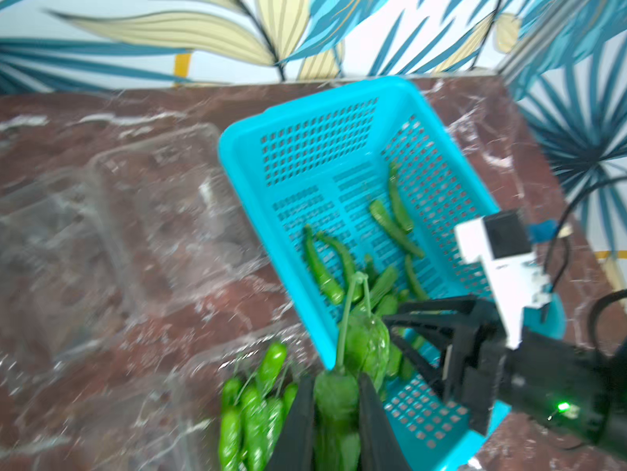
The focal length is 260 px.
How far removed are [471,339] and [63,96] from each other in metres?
0.523

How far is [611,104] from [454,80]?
0.923 ft

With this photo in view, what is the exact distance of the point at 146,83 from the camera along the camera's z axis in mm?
395

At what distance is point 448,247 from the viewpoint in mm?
365

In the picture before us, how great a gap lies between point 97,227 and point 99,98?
6.63 inches

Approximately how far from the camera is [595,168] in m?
0.481

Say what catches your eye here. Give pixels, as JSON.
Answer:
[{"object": "empty clear container", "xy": [122, 228]}]

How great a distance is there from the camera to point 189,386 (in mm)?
289

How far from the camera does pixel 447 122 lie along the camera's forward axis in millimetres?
485

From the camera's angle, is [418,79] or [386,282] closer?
[386,282]

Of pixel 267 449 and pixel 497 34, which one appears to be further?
pixel 497 34

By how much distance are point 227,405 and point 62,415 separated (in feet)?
0.480

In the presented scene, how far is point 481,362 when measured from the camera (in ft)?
0.588

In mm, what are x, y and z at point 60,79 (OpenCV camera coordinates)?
(-319, -186, 362)

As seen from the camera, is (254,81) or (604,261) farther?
(604,261)

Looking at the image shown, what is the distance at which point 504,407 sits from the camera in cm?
21.3

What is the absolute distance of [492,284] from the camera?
7.27 inches

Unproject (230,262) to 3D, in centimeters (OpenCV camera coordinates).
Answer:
(-10.0, 3.1, 33.4)
